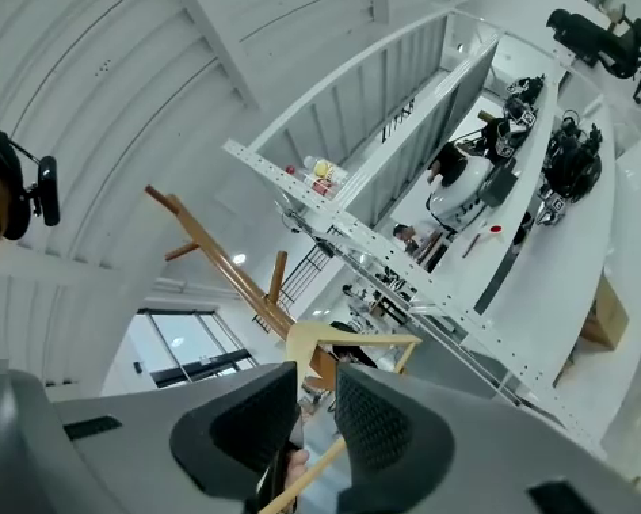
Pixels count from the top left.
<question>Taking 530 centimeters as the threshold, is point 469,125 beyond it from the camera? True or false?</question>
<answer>false</answer>
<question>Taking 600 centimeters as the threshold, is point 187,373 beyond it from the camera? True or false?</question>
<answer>false</answer>
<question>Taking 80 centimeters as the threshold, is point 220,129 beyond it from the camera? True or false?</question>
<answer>true</answer>
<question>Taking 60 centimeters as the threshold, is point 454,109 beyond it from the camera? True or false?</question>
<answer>true</answer>
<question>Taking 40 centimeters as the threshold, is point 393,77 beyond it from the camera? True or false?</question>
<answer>true</answer>
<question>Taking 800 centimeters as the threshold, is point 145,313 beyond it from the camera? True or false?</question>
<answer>false</answer>
